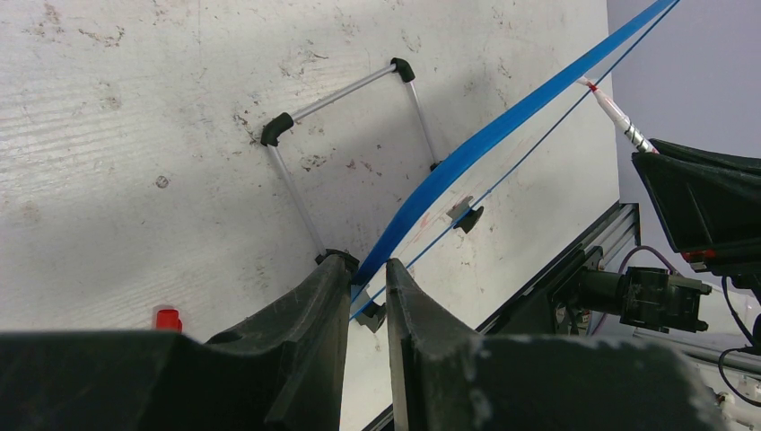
(1) How far is the white marker seen at [619, 117] displaced sideways from the gripper fingers?
(A) 0.183 m to the right (B) 0.183 m to the left
Solution: (A)
(2) how far ahead of the gripper tips is the white marker seen at [619, 117] along its axis
(A) 0.038 m (B) 0.078 m (C) 0.161 m
Solution: (C)
